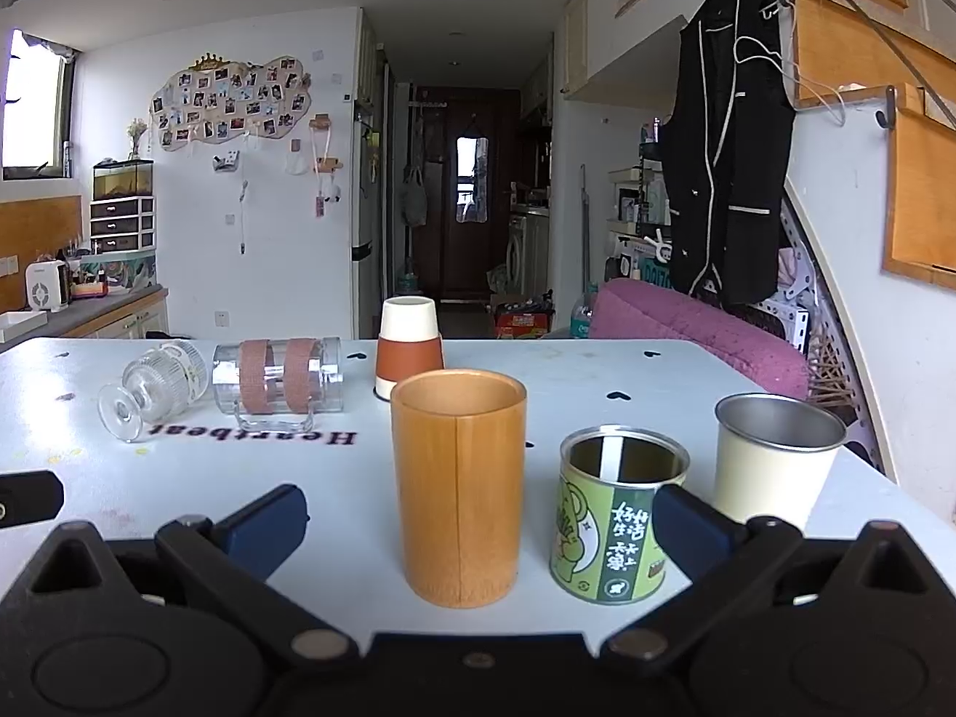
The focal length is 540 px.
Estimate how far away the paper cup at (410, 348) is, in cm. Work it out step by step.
Physical size ≈ 6.9 cm
Edge pixels: (376, 348), (441, 348)
Size in pixels = 441 − 376 = 65 px
Depth = focal length × physical size / size in pixels = 540 × 6.9 / 65 = 57.3 cm
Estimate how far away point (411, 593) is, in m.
0.288
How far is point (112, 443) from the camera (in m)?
0.430
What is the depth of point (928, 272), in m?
0.482
